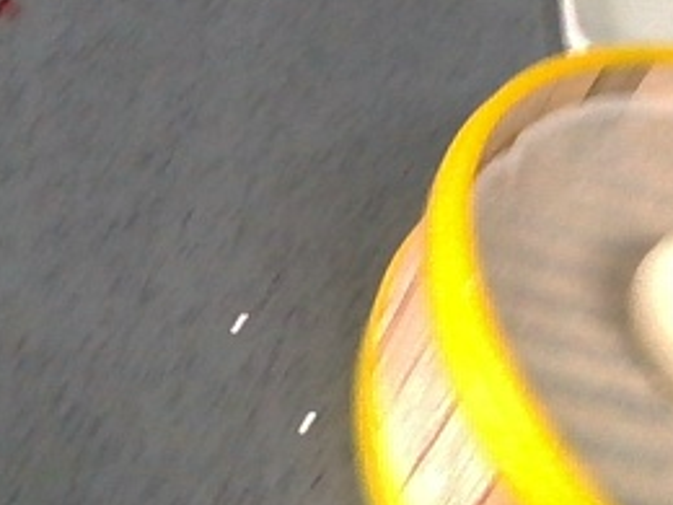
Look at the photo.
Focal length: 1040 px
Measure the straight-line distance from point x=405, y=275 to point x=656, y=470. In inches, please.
around 2.9 in
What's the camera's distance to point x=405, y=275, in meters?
around 0.266 m
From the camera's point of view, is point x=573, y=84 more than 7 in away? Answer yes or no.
yes
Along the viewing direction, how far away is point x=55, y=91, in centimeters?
around 32.9 cm
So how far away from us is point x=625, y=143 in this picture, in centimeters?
around 33.1 cm
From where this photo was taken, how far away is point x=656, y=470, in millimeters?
around 256 mm
